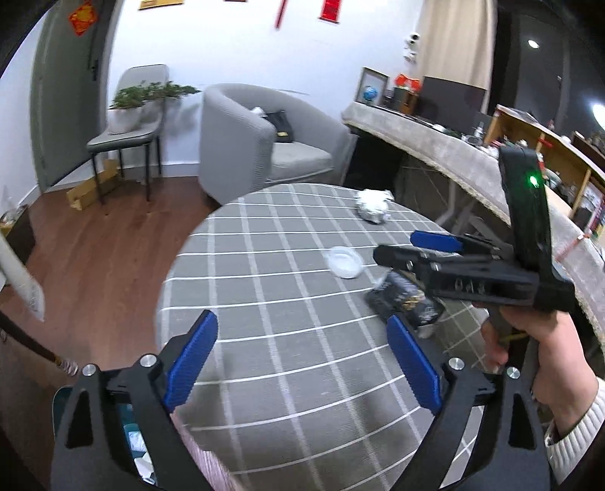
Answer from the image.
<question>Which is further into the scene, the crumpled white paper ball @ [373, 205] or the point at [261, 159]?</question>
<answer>the point at [261, 159]</answer>
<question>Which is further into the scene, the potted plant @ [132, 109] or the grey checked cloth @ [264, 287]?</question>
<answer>the potted plant</answer>
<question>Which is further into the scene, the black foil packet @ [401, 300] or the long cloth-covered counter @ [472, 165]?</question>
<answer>the long cloth-covered counter</answer>
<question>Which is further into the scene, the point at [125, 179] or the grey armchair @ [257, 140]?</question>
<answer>the point at [125, 179]</answer>
